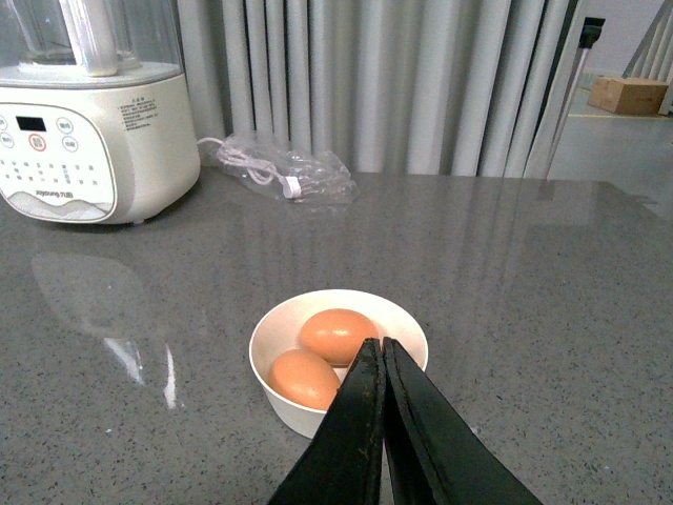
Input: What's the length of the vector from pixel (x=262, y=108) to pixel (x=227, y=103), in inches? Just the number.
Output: 2.7
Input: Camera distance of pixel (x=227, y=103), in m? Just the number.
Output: 0.705
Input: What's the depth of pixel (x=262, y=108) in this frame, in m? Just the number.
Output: 0.684
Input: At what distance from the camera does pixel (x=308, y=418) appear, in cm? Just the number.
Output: 24.4
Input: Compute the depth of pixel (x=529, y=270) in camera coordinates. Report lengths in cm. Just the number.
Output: 45.8
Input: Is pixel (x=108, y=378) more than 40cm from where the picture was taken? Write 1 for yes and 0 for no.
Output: 0
